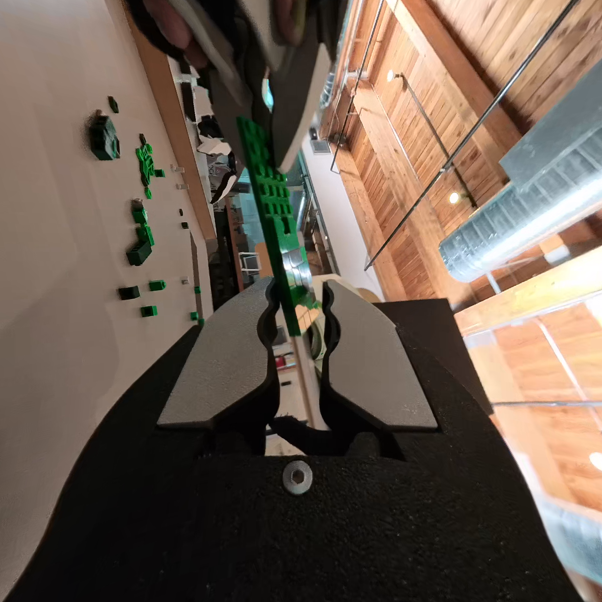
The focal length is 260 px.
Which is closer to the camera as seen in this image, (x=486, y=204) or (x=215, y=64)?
(x=215, y=64)

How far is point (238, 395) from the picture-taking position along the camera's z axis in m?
0.069

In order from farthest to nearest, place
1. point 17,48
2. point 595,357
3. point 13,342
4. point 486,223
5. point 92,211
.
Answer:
point 595,357 > point 486,223 > point 92,211 > point 17,48 > point 13,342

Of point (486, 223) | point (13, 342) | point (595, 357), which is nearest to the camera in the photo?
point (13, 342)

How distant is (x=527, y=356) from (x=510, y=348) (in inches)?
6.83

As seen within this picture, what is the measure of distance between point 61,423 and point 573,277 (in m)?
2.523

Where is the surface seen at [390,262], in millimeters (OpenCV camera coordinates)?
(1615, -707, 4633)

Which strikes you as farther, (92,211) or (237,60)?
(92,211)

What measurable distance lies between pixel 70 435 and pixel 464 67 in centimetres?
396.8

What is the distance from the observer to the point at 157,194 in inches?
11.52

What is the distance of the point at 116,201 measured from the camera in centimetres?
18.4

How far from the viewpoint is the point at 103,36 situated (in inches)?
8.16

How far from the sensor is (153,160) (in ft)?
0.970

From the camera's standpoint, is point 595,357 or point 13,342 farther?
point 595,357

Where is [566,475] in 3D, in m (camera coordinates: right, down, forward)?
(2.548, 1.671, 2.474)

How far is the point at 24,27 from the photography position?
0.383 feet

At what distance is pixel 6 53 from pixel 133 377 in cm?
16.5

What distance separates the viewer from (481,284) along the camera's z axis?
3.000 metres

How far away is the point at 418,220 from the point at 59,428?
3934 millimetres

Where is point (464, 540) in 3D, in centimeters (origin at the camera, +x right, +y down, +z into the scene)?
(2.7, 3.9, 4.2)

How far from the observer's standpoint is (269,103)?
11.641 feet

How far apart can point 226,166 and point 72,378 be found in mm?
622

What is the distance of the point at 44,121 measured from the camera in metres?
0.121
